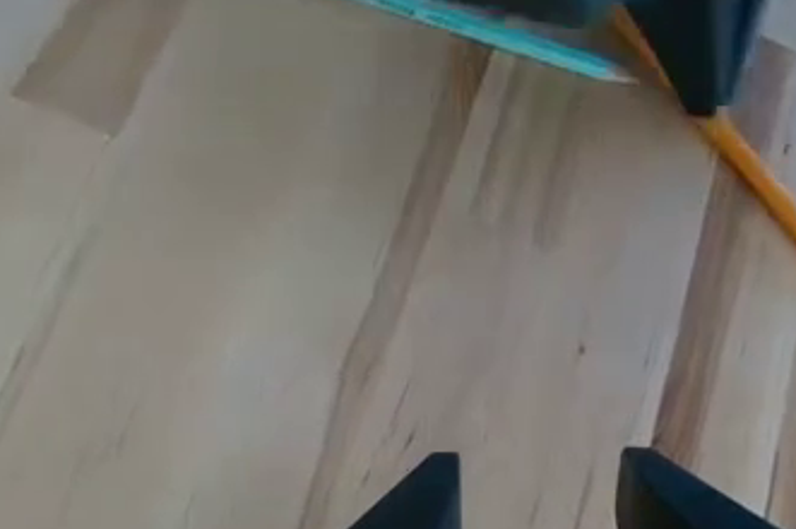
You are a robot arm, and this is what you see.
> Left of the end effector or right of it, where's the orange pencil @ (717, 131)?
right
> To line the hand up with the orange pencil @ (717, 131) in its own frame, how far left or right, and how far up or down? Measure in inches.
right: 3.1; up: 1.2
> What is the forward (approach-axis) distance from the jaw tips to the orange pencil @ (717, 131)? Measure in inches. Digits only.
7.4
